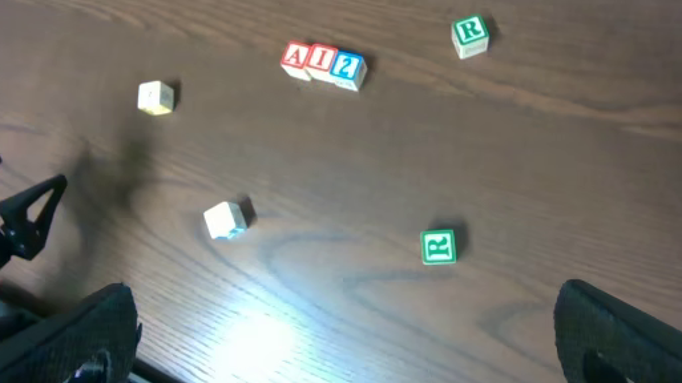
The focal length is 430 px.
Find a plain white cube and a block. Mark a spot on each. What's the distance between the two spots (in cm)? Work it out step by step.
Plain white cube: pixel (224, 217), depth ≈ 45.9 cm
Block: pixel (471, 35), depth ≈ 43.9 cm
Offset across the image ≈ 31.9 cm
Depth offset = 45.9 - 43.9 = 2.0 cm
Distance = √(offset across the image² + depth offset²) = √(31.9² + 2.0²) = 32.0 cm
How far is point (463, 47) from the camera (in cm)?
44.3
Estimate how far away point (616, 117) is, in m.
0.413
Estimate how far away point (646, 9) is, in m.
0.430
